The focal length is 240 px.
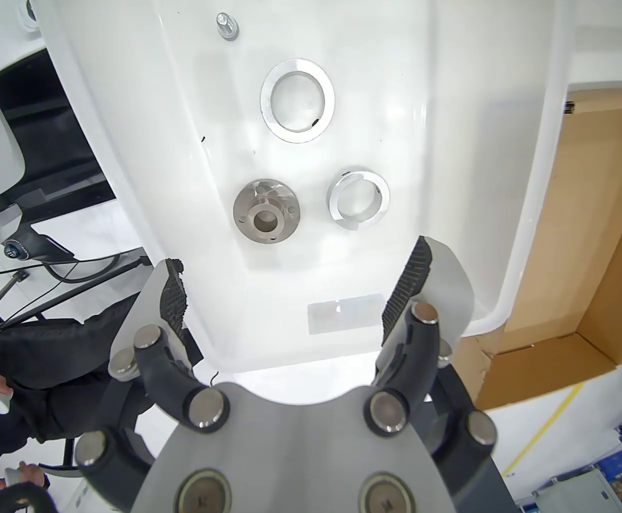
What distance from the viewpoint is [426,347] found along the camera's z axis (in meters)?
0.07

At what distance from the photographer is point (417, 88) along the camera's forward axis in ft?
0.55

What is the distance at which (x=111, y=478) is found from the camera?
0.05m

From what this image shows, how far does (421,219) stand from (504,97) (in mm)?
112

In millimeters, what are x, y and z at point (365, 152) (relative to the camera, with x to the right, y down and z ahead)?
(41, -81, 187)

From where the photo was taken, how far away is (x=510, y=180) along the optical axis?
0.17 metres

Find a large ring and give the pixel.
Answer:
[297, 100]

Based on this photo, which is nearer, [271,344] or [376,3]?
[376,3]

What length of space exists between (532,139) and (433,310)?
146 mm

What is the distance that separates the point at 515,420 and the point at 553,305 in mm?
2928

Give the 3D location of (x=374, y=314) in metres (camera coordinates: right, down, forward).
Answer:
(0.070, 0.068, 0.280)

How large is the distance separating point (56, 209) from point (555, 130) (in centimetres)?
83.1

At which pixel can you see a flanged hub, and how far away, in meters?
[266, 211], 0.194 meters

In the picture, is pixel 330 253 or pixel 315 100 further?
pixel 330 253

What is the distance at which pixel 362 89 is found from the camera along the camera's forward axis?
16.5 centimetres

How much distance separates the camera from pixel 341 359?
12.64 inches

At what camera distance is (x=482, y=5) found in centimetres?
14.2

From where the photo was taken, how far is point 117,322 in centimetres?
68.6

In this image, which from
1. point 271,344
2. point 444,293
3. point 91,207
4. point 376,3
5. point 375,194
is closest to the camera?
point 444,293

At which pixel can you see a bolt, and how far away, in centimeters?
[228,26], 13.9 centimeters

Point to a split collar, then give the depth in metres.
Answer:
[357, 200], 0.207 metres
